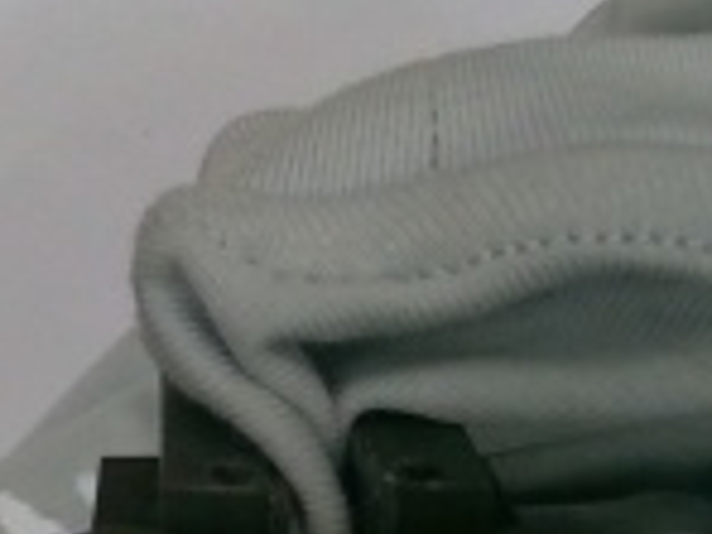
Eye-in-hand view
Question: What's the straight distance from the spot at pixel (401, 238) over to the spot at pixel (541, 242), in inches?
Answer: It's about 0.4 inches.

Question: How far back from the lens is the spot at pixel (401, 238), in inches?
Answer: Looks like 3.6 inches.

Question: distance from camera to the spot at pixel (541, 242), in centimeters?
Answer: Roughly 8.9 centimeters from the viewpoint.

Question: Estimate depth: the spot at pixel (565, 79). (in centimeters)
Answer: Its depth is about 9.7 centimeters.

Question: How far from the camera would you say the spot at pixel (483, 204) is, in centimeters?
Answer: The depth is 9.1 centimeters.

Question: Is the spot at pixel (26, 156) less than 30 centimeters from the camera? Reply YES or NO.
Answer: NO

